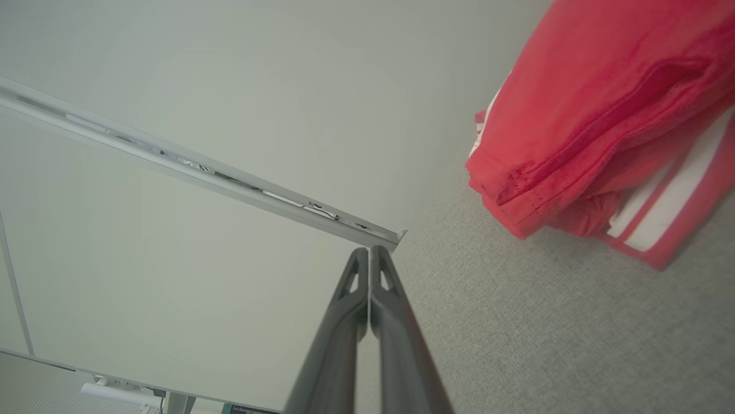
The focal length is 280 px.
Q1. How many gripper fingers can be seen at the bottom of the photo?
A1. Two fingers

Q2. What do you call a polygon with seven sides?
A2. A heptagon

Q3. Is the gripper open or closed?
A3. The gripper is closed.

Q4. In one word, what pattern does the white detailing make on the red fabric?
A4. Stripes

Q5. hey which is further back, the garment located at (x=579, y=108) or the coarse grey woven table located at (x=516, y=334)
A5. The coarse grey woven table lies farther out.

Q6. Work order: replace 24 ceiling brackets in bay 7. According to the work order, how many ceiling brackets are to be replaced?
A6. 24 brackets

